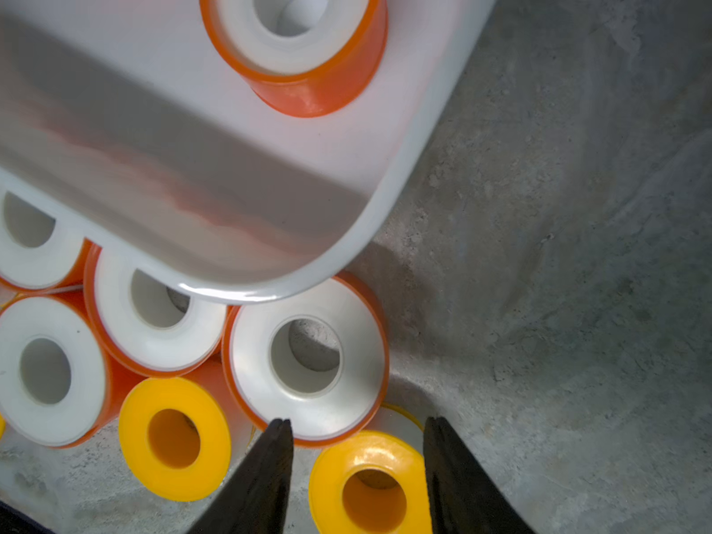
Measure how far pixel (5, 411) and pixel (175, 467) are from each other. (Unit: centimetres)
roughly 8.9 cm
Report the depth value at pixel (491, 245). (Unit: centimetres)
roughly 13.4 cm
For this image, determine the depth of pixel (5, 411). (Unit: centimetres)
roughly 14.3 cm
